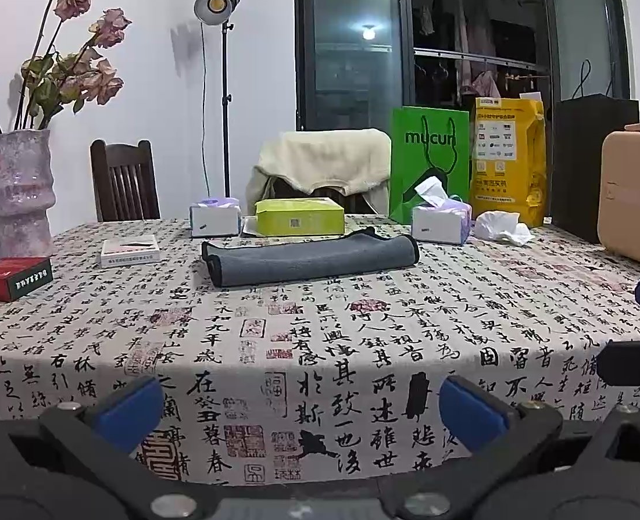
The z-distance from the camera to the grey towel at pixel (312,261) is 57.7 cm.
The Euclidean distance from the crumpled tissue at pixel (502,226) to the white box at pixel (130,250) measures 69.0 cm.
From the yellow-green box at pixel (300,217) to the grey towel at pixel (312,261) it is 29.2 cm.
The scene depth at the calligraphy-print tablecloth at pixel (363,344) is 38.5 cm.
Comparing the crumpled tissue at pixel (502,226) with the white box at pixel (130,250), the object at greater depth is the crumpled tissue.
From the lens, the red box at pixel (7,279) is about 46.5 cm away.
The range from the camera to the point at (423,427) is 36.1 cm.
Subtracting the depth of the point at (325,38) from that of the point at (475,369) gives -199.0 cm.
